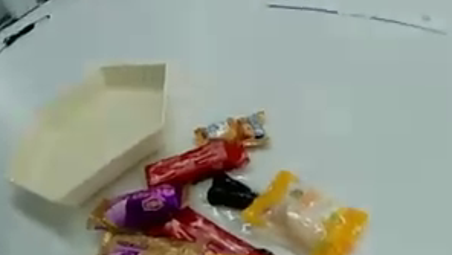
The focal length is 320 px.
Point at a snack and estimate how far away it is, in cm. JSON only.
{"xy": [322, 228], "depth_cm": 19.5}
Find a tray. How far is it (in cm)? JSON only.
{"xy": [98, 129], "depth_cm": 33.7}
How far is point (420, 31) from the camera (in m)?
0.37
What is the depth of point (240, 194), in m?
0.23
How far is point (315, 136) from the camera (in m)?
0.27
